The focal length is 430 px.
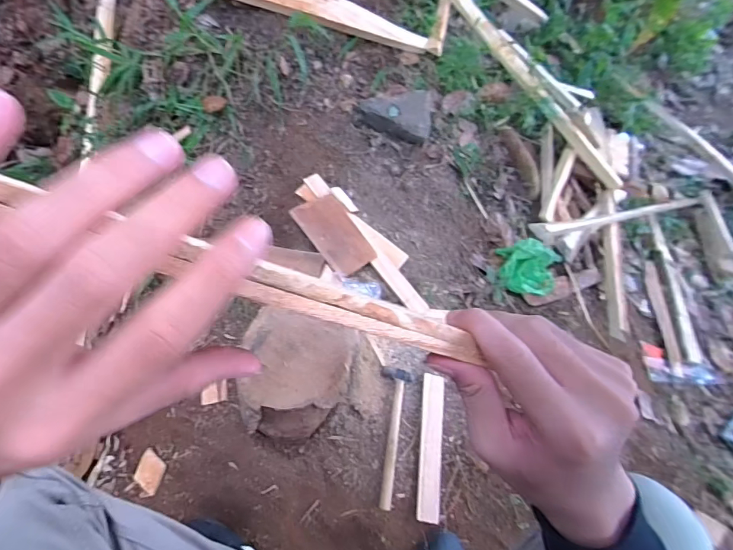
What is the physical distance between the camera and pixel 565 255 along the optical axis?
1282 mm

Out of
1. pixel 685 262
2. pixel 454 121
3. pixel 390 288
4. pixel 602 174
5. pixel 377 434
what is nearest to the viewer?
pixel 377 434

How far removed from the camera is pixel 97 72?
1204 millimetres

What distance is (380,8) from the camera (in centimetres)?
120.1

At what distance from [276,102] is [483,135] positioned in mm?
599

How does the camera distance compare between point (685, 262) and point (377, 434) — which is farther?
point (685, 262)

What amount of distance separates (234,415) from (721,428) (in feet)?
4.49

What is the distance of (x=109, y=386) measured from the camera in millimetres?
119

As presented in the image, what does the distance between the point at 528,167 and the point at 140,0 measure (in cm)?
115.9

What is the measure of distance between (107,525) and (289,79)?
97.5 cm

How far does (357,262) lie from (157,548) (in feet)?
2.00

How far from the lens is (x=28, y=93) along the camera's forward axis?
1158mm

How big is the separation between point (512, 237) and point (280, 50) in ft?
2.59

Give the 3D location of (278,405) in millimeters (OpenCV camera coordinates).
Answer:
(-132, 194, 631)

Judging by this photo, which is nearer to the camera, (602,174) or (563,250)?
(563,250)

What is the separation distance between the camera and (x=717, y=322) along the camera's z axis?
62.53 inches

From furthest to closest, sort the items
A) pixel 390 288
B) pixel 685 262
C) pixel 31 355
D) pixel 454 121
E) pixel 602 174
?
1. pixel 685 262
2. pixel 602 174
3. pixel 454 121
4. pixel 390 288
5. pixel 31 355

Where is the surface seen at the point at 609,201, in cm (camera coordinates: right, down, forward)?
(77.1, -23.4, 144.5)

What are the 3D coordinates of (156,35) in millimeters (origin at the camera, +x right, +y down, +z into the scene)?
(-531, -603, 1043)

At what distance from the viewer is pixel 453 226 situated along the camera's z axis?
1.10 meters

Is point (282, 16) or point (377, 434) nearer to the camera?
point (377, 434)

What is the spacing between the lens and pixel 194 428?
0.76 m

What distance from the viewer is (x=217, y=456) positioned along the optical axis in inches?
28.90
